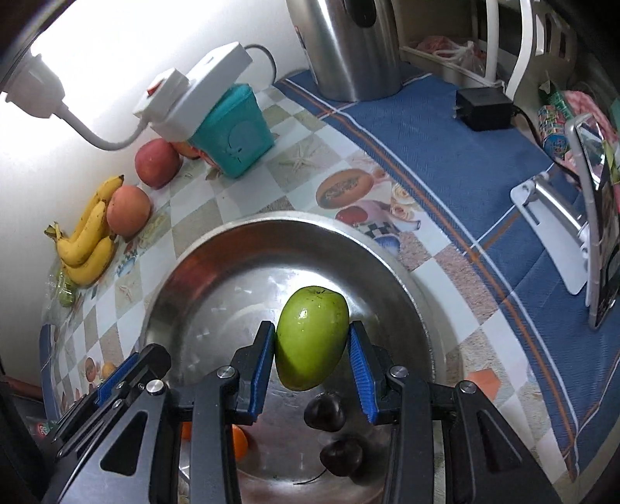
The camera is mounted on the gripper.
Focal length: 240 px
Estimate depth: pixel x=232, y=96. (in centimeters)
17.4

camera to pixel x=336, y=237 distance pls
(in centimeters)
15.1

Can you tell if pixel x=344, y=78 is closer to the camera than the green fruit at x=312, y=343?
nope

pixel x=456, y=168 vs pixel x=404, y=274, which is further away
pixel x=456, y=168

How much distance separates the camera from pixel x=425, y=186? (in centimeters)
17.9

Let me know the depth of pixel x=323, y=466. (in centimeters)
12.5

